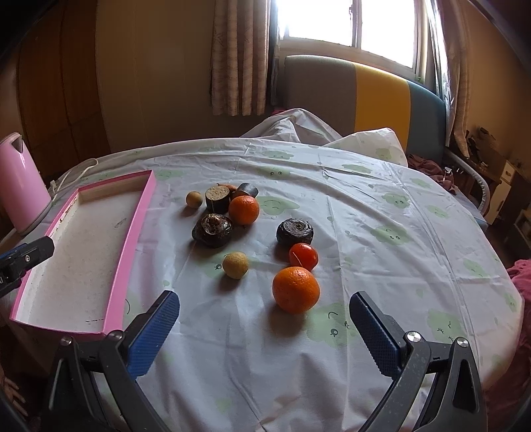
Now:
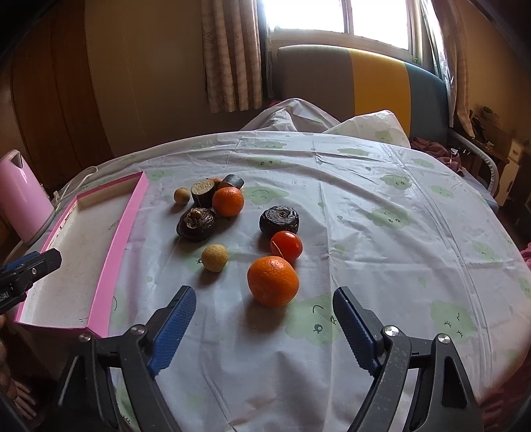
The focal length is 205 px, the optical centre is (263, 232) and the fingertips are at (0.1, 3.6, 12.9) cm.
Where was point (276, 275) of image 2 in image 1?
[303, 285]
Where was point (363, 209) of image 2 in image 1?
[368, 226]
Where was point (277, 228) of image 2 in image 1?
[295, 240]
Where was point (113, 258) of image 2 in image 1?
[126, 259]
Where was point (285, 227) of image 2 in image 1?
[302, 239]
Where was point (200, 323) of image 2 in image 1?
[224, 329]
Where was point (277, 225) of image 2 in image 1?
[295, 237]
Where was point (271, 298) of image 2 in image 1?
[296, 306]
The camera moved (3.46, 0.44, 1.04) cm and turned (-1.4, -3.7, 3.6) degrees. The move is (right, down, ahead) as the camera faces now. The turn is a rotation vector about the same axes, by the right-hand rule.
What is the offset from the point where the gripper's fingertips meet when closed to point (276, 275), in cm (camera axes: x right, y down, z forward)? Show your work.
Match in image 1: (303, 285)
Lens distortion: small
Corrected for the turn = (303, 285) rotated by (1.4, 3.7, -3.6) degrees = (320, 277)
Shift in x = 320 - 276 = 44 px
Pixels from centre = 320 - 263 = 57 px
Depth = (focal length * move right - pixels from centre * move ahead) / shift = (205 * 3.46 - 57 * 1.04) / 44 = (709.3 - 59.28) / 44 = 650.02 / 44 = 14.8 cm
Right of the camera = (x - centre x) * depth / focal length = (276 - 263) * 14.8 / 205 = 0.9 cm
Down from the camera = (y - centre y) * depth / focal length = (275 - 232) * 14.8 / 205 = 3.1 cm
Offset = (right, down, depth) - fingertips = (0.9, 3.1, 14.8) - (0.1, 3.6, 12.9) = (0.8, -0.5, 1.9) cm
Would closing now pinch that exact spot? no
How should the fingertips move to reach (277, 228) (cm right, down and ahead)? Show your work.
Match in image 1: (295, 240)
Lens distortion: small
Corrected for the turn = (295, 240) rotated by (1.4, 3.7, -3.6) degrees = (309, 233)
Shift in x = 309 - 277 = 32 px
Pixels from centre = 309 - 263 = 46 px
Depth = (focal length * move right - pixels from centre * move ahead) / shift = (205 * 3.46 - 46 * 1.04) / 32 = (709.3 - 47.84) / 32 = 661.46 / 32 = 20.7 cm
Right of the camera = (x - centre x) * depth / focal length = (277 - 263) * 20.7 / 205 = 1.4 cm
Down from the camera = (y - centre y) * depth / focal length = (228 - 232) * 20.7 / 205 = -0.4 cm
Offset = (right, down, depth) - fingertips = (1.4, -0.4, 20.7) - (0.1, 3.6, 12.9) = (1.3, -4.0, 7.8) cm
Would closing now pinch that exact spot? no
